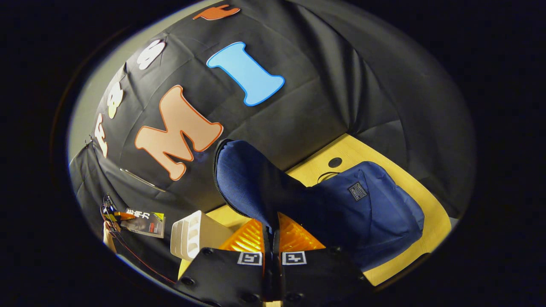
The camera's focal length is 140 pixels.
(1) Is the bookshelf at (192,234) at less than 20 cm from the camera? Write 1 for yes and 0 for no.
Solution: 0
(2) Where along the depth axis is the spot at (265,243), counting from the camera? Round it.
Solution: about 8 cm
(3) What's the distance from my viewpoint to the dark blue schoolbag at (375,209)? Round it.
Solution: about 21 cm
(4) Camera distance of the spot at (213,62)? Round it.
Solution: about 34 cm
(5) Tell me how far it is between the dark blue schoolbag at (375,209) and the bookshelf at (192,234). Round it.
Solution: about 56 cm
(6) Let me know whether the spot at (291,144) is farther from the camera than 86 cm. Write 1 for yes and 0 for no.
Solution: 0
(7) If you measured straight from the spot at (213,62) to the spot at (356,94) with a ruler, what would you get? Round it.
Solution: about 57 cm
